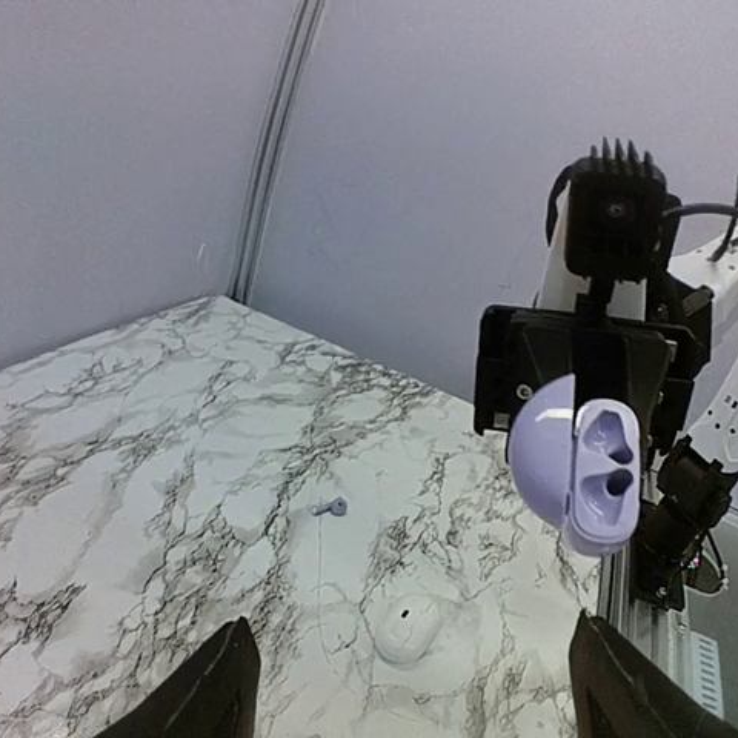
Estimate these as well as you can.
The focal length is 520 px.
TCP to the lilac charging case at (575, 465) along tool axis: 5.8 cm
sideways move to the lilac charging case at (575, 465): 4.7 cm to the right
